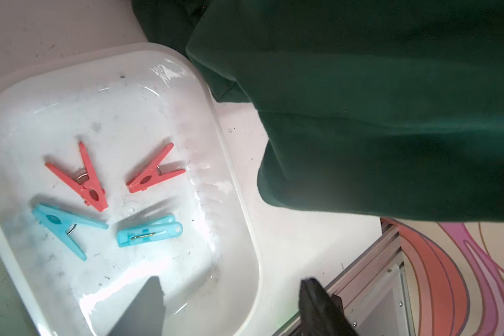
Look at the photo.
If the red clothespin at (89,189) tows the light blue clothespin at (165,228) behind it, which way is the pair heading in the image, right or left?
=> Left
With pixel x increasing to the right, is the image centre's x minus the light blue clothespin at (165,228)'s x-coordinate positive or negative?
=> Positive
